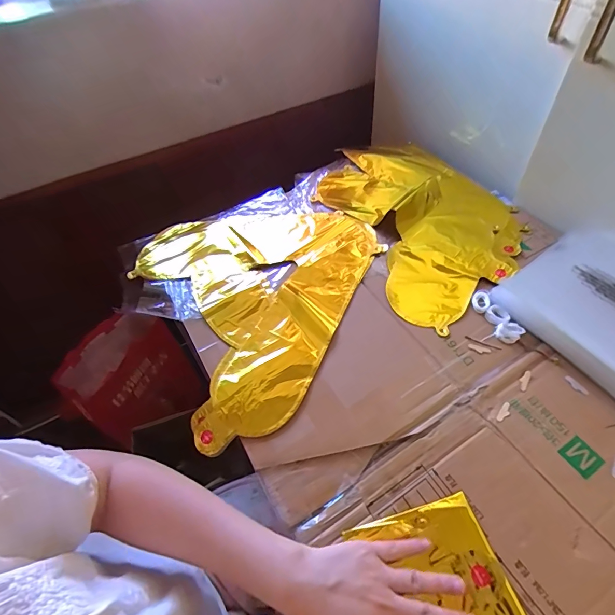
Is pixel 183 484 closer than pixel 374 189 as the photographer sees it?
Yes

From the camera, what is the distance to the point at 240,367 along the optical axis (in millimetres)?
490

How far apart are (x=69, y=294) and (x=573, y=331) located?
3.869ft

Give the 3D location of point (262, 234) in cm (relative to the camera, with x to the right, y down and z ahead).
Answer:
(-7.6, -12.5, 65.2)

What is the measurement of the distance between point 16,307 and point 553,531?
1.279 metres

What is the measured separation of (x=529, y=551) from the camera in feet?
1.157

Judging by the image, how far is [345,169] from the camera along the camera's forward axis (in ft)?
2.434

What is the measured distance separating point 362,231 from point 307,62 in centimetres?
87.6

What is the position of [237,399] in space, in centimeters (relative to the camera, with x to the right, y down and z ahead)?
(-8.4, 11.0, 45.8)

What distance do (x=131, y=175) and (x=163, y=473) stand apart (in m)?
0.820

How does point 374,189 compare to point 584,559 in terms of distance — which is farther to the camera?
point 374,189

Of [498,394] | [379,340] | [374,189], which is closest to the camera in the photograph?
[498,394]

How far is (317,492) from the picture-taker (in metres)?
0.402

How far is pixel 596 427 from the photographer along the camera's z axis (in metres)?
0.418

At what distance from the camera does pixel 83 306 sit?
1.126 meters

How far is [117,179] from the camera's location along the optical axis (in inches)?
37.21

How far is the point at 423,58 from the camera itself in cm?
96.9

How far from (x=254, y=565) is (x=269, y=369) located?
21.1cm

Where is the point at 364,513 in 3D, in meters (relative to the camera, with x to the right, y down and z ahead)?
(0.058, 0.207, 0.385)

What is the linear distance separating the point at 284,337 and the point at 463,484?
26.4cm

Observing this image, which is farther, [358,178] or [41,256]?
[41,256]

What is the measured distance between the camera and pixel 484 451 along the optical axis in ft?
1.335

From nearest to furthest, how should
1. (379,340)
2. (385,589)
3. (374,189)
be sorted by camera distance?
(385,589)
(379,340)
(374,189)
